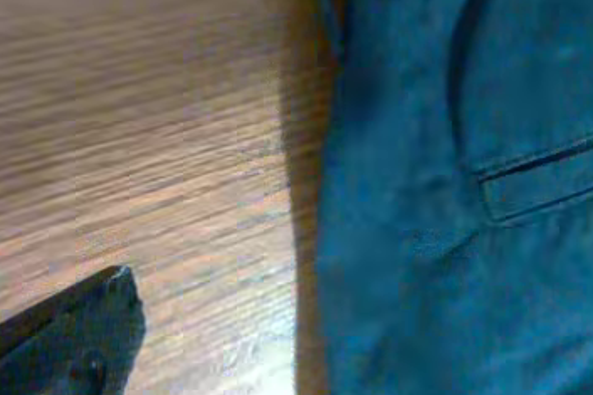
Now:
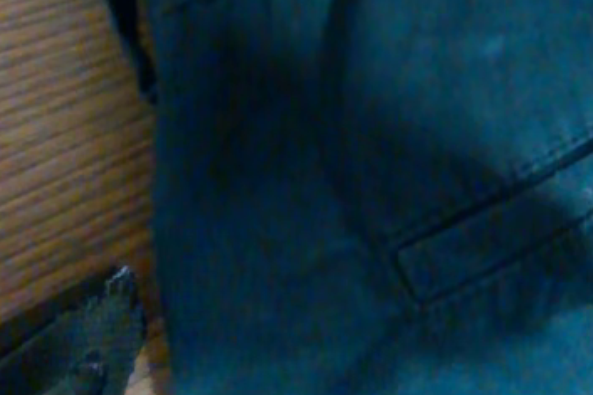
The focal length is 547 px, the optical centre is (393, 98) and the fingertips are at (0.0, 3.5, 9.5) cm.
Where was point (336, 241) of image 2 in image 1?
[443, 169]
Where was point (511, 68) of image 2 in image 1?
[575, 69]
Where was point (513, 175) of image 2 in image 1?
[568, 143]
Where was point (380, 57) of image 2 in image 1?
[492, 49]
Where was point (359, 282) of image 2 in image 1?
[453, 200]
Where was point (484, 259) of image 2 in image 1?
[541, 198]
